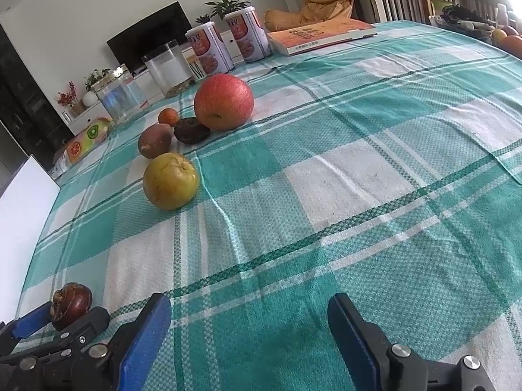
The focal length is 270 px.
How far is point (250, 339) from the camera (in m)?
0.132
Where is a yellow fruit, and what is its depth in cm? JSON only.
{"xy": [170, 177], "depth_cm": 20.1}
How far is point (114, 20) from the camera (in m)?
1.873
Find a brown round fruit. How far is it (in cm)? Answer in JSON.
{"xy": [156, 138], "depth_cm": 29.4}
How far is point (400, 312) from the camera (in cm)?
11.1
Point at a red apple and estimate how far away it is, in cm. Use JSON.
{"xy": [223, 103], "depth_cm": 25.5}
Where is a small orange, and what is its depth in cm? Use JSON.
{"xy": [168, 117], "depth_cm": 36.8}
